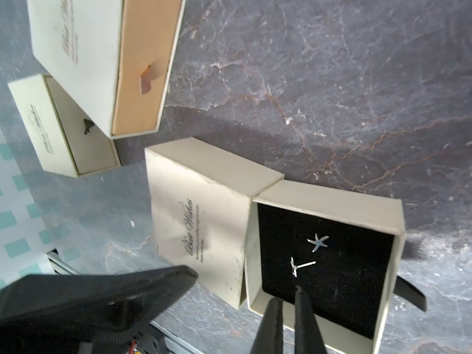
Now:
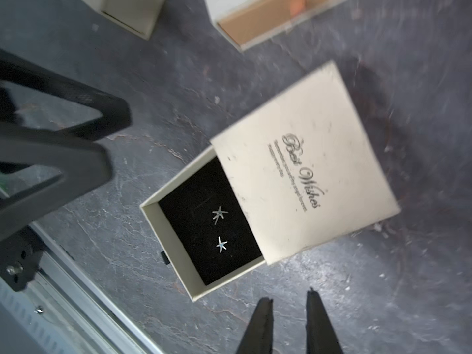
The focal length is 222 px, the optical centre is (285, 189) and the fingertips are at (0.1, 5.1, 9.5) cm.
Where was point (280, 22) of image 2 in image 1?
[156, 91]
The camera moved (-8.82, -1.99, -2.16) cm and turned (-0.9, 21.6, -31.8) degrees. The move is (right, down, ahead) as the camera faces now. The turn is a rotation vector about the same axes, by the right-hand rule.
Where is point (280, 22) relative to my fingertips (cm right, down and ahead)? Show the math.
In image 1: (156, 91)
Lens distortion: small
With the camera's turn undone = (156, 91) rotated by (0.9, -21.6, 31.8) degrees = (119, -40)
Parallax in x = 119 - 280 = -161 px
Pixels from centre = 119 - 285 = -166 px
Depth = (focal length · move right - pixels from centre · move ahead) / parallax = (222 · (-8.82) - (-166) · (-2.16)) / (-161) = (-1958.04 - 358.56) / (-161) = -2316.6 / (-161) = 14.4 cm
Right of the camera ≈ -0.3 cm
Down from the camera ≈ -10.1 cm
From the fingertips = (right, down, depth) - fingertips = (-0.3, -10.1, 14.4) - (0.1, 5.1, 9.5) = (-0.4, -15.2, 4.9) cm
If I closed now, would that point be between the fingertips? no
